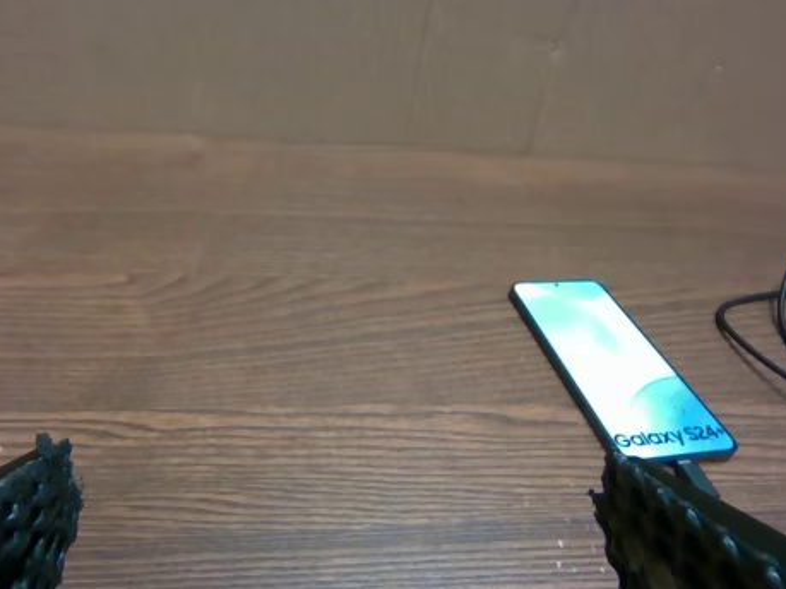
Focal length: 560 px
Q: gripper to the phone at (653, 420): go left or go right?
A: right
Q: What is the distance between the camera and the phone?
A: 31.8 cm
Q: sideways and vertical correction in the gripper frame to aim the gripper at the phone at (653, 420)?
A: right by 17.8 cm; down by 13.9 cm
